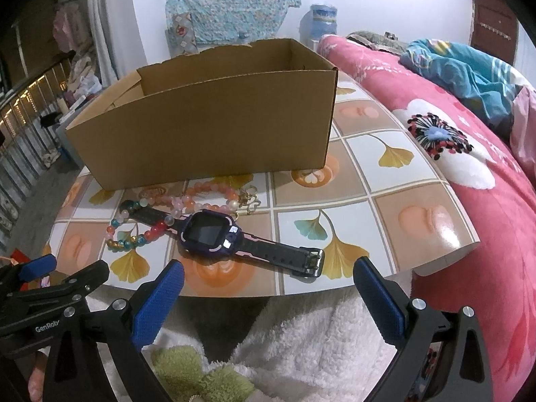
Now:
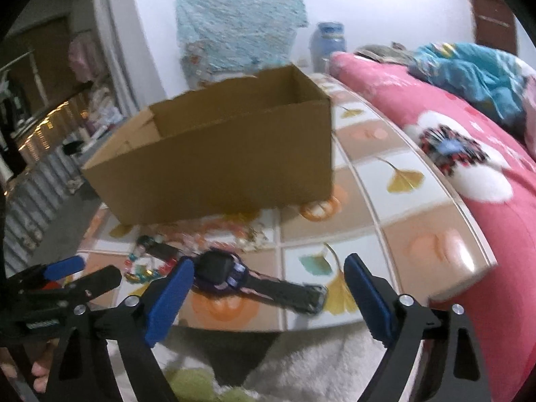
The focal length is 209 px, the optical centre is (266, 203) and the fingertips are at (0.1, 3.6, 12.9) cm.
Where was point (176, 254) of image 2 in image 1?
[164, 218]
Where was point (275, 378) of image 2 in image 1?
[266, 349]
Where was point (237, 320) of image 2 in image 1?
[232, 285]
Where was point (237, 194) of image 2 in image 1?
[231, 155]
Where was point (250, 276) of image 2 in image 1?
[245, 239]
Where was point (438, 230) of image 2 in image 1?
[426, 205]
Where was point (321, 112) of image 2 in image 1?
[327, 80]
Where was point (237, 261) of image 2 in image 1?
[231, 223]
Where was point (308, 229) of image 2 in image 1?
[302, 194]
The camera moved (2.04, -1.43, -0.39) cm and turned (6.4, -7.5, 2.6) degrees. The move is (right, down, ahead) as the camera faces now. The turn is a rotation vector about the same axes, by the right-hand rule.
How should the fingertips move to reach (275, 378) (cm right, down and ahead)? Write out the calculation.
In image 1: (266, 349)
Lens distortion: large, but it has little effect on this depth
Without the rotation = (266, 349) rotated by (-6.4, 7.5, -2.6) degrees = (303, 388)
Disparity in x = 303 - 275 = 28 px
Pixels from centre = 303 - 266 = 37 px
Depth = (focal length × move right - pixels from centre × move ahead) / disparity = (209 × 2.04 - 37 × (-0.39)) / 28 = (426.36 - (-14.43)) / 28 = 440.79 / 28 = 15.7 cm
Right of the camera ≈ 1.0 cm
Down from the camera ≈ 18.0 cm
From the fingertips = (right, down, depth) - fingertips = (1.0, 18.0, 15.7) - (0.1, 3.6, 12.9) = (0.9, 14.4, 2.8) cm
Would the fingertips close on that exact spot? no
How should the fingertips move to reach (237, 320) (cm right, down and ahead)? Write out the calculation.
In image 1: (232, 285)
Lens distortion: large, but it has little effect on this depth
Without the rotation = (232, 285) rotated by (-6.4, 7.5, -2.6) degrees = (263, 313)
Disparity in x = 263 - 237 = 26 px
Pixels from centre = 263 - 266 = -3 px
Depth = (focal length × move right - pixels from centre × move ahead) / disparity = (209 × 2.04 - (-3) × (-0.39)) / 26 = (426.36 - 1.17) / 26 = 425.19 / 26 = 16.4 cm
Right of the camera ≈ -2.6 cm
Down from the camera ≈ 10.5 cm
From the fingertips = (right, down, depth) - fingertips = (-2.6, 10.5, 16.4) - (0.1, 3.6, 12.9) = (-2.7, 6.9, 3.5) cm
Would the fingertips close on that exact spot? no
